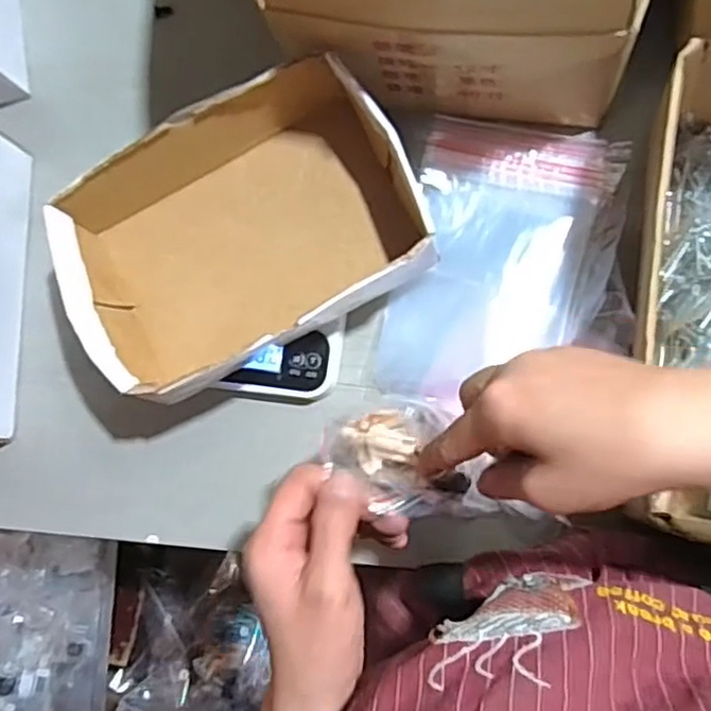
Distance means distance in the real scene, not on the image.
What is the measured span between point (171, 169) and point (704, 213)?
39.0 centimetres

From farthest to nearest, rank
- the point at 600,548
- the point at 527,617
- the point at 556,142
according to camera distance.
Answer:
the point at 556,142 > the point at 600,548 > the point at 527,617

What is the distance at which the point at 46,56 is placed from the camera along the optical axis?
2.138 ft

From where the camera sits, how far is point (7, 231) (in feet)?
1.97

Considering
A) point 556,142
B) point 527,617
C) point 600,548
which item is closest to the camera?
point 527,617

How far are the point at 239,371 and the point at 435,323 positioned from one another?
157mm

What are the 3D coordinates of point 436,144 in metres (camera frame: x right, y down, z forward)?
(0.070, -0.170, 0.564)

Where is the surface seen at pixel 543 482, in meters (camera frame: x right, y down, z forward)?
(0.084, 0.055, 0.299)

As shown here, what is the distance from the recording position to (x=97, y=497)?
59.0cm

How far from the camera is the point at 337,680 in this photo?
1.158 feet

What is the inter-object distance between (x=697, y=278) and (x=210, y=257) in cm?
36.3

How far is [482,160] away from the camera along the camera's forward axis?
1.814 feet

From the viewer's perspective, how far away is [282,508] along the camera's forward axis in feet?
1.23

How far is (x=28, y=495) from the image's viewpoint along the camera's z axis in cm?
59.8

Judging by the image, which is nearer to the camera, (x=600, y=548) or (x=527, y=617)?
(x=527, y=617)

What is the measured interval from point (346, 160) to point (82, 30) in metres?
0.30

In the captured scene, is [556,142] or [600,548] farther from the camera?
[556,142]

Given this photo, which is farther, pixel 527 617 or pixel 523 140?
pixel 523 140

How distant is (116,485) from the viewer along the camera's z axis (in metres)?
0.59

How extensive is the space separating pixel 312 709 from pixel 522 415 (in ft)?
0.61

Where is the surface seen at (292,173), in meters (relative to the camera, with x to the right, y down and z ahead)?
(-0.046, -0.142, 0.553)

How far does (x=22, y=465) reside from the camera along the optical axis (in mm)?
605

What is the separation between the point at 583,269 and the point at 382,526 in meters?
0.26
